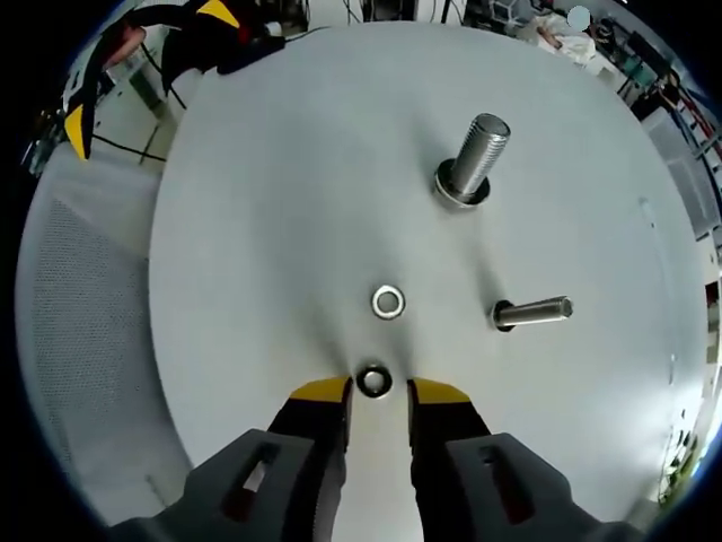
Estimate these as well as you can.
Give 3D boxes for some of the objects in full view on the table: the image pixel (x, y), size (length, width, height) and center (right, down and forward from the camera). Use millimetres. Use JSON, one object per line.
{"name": "large silver bolt", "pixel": [505, 315], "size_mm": [18, 12, 62], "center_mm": [80, 20, 95]}
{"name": "large silver bolt", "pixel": [463, 182], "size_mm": [33, 25, 67], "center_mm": [58, -54, 113]}

